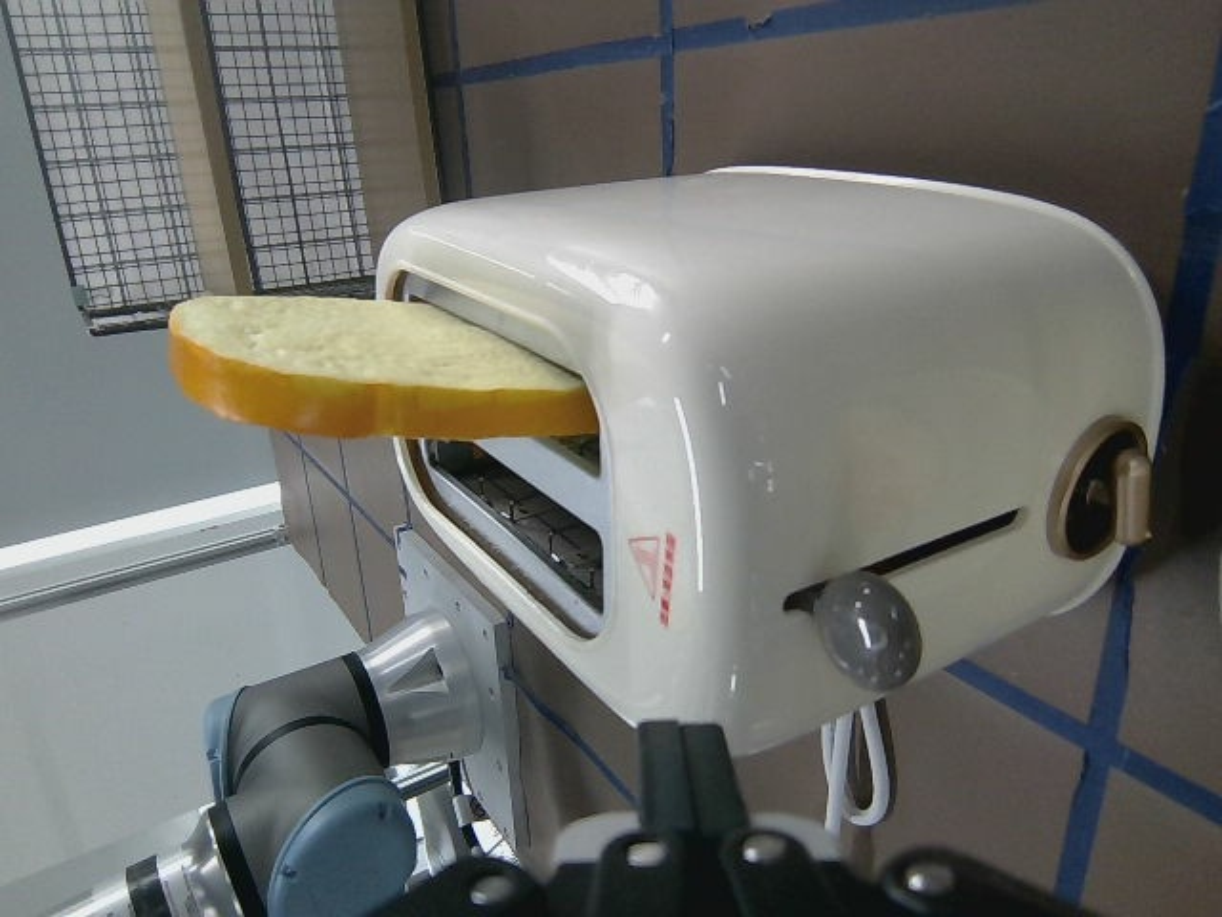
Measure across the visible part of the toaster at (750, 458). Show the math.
Real size ≈ 25.1 cm
Edges: (411, 499), (1157, 411)
Apparent size = √((1157 − 411)² + (499 − 411)²) = 751 px
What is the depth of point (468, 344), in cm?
24.8
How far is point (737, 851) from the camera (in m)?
0.112
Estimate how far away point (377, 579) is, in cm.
113.5
